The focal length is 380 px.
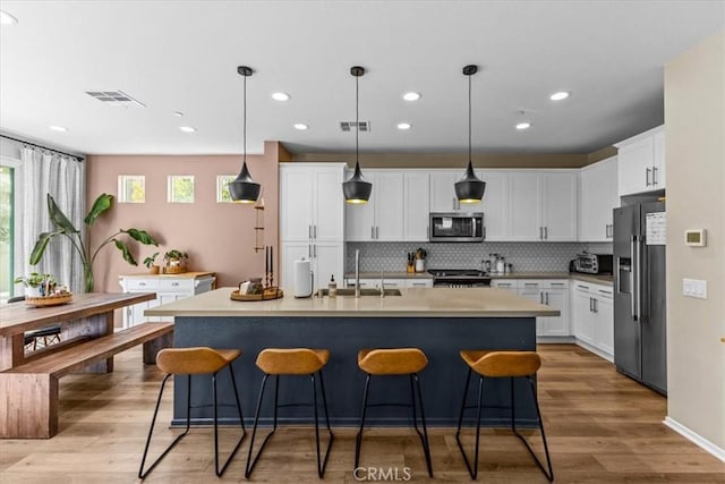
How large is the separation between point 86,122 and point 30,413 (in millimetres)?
3114

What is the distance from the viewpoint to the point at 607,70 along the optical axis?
2957 mm

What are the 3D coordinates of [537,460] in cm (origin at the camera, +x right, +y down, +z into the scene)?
(110, 137, 236)

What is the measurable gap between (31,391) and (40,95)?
2.61 meters

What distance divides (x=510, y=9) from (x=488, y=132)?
246 centimetres

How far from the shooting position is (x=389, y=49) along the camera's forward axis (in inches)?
103

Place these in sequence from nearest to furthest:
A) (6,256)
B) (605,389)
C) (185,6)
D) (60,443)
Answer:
(185,6) < (60,443) < (605,389) < (6,256)

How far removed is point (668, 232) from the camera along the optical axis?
2809 mm

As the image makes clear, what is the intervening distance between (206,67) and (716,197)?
12.0ft

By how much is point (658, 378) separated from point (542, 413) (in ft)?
4.09

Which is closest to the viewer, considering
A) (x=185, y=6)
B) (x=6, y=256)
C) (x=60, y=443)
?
(x=185, y=6)

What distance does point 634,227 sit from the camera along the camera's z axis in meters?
3.59

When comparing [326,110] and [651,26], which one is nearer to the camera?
[651,26]

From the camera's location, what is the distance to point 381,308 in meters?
2.57

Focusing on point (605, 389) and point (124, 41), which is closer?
point (124, 41)

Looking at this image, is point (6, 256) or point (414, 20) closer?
point (414, 20)

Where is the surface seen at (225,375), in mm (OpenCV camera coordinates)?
(-1021, 1000, 2812)

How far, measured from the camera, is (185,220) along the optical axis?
5.82 m

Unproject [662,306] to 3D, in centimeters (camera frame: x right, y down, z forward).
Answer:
(261, 56, 328)

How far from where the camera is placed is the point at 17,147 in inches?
187

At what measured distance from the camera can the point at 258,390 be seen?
2.81 meters

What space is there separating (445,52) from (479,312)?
183 centimetres

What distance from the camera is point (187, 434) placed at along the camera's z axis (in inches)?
107
